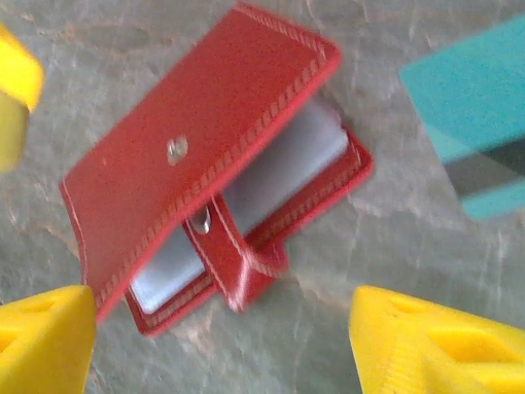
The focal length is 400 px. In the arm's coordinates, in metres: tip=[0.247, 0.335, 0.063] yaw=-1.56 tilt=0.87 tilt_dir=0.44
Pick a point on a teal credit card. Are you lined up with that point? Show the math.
Teal credit card: at (477, 91)
Where the gripper would land if it went straight down: (285, 299)
Offset right in the image ≈ 0.066 m
Offset up in the image ≈ 0.060 m
Image right, in the arm's axes = (cos(yaw), sin(yaw)) = (cos(-1.56), sin(-1.56)) = (0.011, -1.000)
Image up, in the arm's axes = (-sin(yaw), cos(yaw)) = (1.000, 0.011)
Move = offset right × image right + offset up × image up = 0.066 × (0.011, -1.000) + 0.060 × (1.000, 0.011) = (0.061, -0.065) m
New position = tip + move = (0.247, 0.335) + (0.061, -0.065) = (0.308, 0.270) m
Distance to move = √(0.061² + (-0.065)²) = 0.089 m
Lined up (within 0.02 m)? 0.089 ≥ 0.02, so no
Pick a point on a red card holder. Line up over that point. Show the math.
Red card holder: at (156, 175)
Where the gripper would land if it went straight down: (285, 299)
Offset right in the image ≈ -0.028 m
Offset up in the image ≈ 0.036 m
Image right, in the arm's axes = (cos(yaw), sin(yaw)) = (cos(-1.56), sin(-1.56)) = (0.011, -1.000)
Image up, in the arm's axes = (-sin(yaw), cos(yaw)) = (1.000, 0.011)
Move = offset right × image right + offset up × image up = -0.028 × (0.011, -1.000) + 0.036 × (1.000, 0.011) = (0.036, 0.028) m
New position = tip + move = (0.247, 0.335) + (0.036, 0.028) = (0.283, 0.363) m
Distance to move = √(0.036² + 0.028²) = 0.046 m
Lined up already (within 0.02 m)? 0.046 ≥ 0.02, so no
